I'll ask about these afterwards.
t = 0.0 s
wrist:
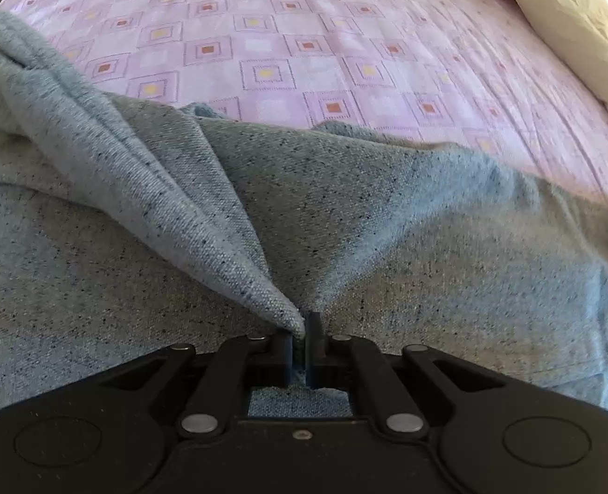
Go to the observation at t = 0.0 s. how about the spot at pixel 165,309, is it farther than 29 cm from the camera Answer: no
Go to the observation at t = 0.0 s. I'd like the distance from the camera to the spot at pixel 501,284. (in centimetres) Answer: 16.3
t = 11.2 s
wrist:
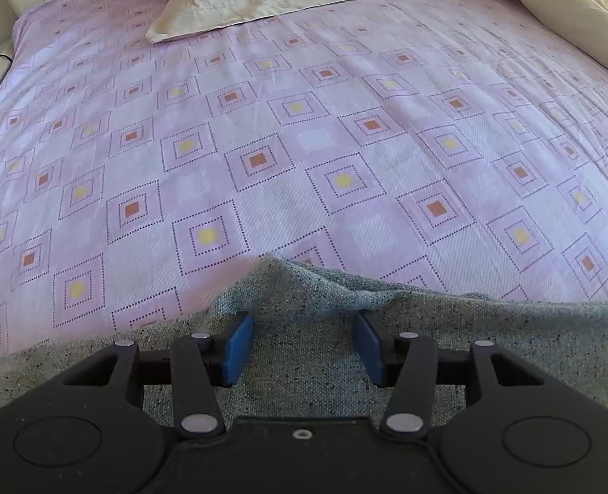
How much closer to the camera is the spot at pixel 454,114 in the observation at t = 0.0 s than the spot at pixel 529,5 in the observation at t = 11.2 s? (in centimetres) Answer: 17.3
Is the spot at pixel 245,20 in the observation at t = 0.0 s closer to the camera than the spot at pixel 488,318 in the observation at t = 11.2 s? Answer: no
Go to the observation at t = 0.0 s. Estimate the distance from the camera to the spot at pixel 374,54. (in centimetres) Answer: 26.2
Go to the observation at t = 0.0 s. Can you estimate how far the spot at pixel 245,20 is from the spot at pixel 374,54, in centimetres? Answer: 11.7
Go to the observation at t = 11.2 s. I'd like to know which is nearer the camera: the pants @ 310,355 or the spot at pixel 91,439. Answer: spot at pixel 91,439
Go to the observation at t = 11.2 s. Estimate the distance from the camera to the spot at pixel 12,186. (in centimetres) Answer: 21.9
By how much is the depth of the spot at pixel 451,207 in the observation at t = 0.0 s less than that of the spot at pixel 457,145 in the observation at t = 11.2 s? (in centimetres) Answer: 3.8
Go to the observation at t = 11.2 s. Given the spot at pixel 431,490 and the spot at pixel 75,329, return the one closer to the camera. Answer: spot at pixel 431,490
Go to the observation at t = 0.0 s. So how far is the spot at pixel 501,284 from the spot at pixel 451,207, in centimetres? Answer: 5.1
